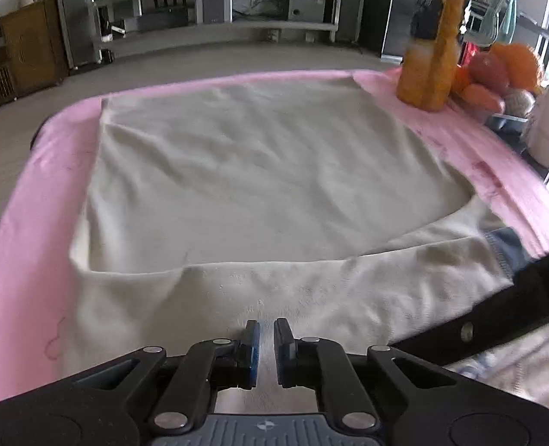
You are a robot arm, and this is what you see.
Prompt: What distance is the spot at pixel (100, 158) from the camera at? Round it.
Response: 0.31 metres

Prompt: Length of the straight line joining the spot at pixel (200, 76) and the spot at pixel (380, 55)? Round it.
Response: 1.32 metres

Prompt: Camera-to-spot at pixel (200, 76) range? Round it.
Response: 1.54 metres

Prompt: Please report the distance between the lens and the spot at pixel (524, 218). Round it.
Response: 0.29 metres

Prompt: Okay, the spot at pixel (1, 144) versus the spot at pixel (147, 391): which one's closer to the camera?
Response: The spot at pixel (147, 391)

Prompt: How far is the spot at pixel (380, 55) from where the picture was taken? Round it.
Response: 2.02 metres

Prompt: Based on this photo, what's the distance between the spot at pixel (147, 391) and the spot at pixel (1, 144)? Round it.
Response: 1.74 metres

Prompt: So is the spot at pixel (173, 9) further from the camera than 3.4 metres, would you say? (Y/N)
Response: N

